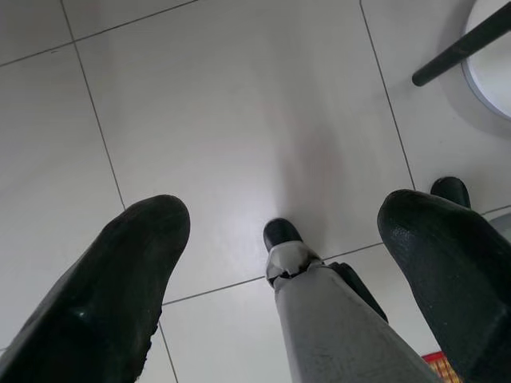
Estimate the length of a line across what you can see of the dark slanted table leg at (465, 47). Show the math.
True size ≈ 2.8 cm
Endpoints: (459, 39), (471, 55)
Size in the image = sqrt((471 - 459)^2 + (55 - 39)^2) = 20 px
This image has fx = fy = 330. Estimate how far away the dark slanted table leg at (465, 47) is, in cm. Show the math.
Distance = focal length * true size / size in the image = 330 * 2.8 / 20 = 46.2 cm
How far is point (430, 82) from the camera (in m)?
0.630
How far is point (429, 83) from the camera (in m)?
0.631
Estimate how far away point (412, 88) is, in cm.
63.2
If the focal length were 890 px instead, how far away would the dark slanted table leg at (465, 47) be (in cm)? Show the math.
Distance = focal length * true size / size in the image = 890 * 2.8 / 20 = 124.6 cm
